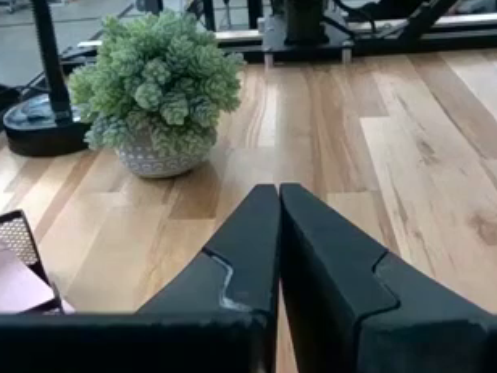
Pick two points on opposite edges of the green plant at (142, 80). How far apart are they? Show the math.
True size ≈ 14.1 cm
Edges: (72, 75), (237, 88)
Size in pixels = sqrt((237 - 72)^2 + (88 - 75)^2) = 166 px
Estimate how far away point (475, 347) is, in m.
0.036
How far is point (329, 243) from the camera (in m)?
0.077
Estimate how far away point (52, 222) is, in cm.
42.8
